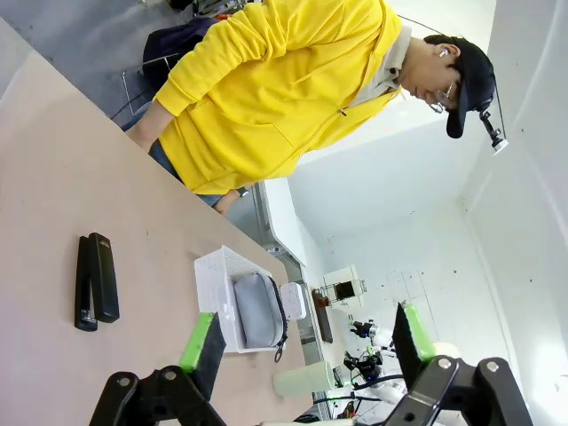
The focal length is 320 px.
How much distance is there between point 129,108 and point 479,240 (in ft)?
11.70

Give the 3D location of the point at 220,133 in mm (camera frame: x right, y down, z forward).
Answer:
(-152, -199, 738)

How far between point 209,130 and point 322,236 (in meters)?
3.04

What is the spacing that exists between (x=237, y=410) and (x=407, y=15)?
2656mm

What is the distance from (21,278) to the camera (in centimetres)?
25.8

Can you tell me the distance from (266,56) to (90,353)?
1.998 feet

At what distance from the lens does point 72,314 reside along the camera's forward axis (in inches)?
12.34

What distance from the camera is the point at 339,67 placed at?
64.8 cm

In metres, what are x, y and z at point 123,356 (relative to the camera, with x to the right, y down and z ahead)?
(-0.217, 0.187, 0.371)

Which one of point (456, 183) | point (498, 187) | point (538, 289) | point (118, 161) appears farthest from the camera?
point (456, 183)

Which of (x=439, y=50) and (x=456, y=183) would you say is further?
(x=456, y=183)

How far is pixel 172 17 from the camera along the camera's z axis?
9.769 ft

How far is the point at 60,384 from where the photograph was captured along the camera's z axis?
25.7cm

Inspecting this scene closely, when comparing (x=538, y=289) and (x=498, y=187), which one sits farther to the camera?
(x=498, y=187)

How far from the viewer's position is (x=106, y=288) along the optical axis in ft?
1.06

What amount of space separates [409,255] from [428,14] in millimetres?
2369

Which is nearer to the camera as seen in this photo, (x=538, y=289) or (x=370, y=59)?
(x=370, y=59)

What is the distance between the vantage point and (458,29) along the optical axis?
2101 mm

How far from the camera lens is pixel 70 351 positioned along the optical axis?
0.29 m

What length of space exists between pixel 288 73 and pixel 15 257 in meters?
0.62

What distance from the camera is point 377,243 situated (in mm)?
3425

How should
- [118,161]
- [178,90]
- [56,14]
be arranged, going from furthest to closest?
[56,14] → [178,90] → [118,161]

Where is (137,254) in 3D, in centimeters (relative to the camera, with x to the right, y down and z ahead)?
(-23.6, 5.8, 47.7)
